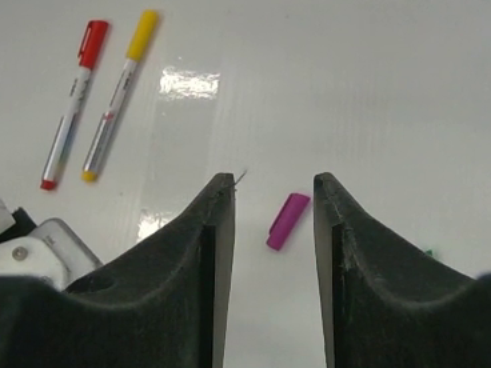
1. Robot self-check: advance 0.1 metres in gripper direction; still short of the red-capped pen at (95, 34)?
A: Yes B: No
A: Yes
2. Robot self-check: advance 0.18 metres in gripper direction; still short of the purple cap?
A: No B: Yes
A: No
3. Robot self-check: advance 0.5 metres in gripper direction; still short of the yellow-capped pen at (148, 22)?
A: Yes B: No
B: No
4. Which way should the end effector shift to line up with the purple cap, left or right?
A: left B: right
B: right
5. State whether the yellow-capped pen at (148, 22) appears left or right of the gripper.
A: right B: left
B: left
